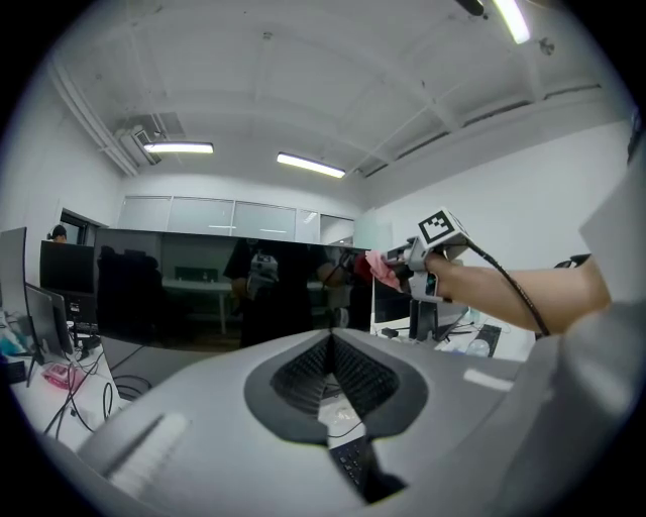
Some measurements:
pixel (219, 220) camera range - 2.3 m
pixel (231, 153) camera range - 2.4 m
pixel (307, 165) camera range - 2.2 m
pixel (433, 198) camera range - 2.1 m
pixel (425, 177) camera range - 2.2 m
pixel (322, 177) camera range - 3.2 m
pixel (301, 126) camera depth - 2.0 m
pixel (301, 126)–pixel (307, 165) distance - 0.7 m
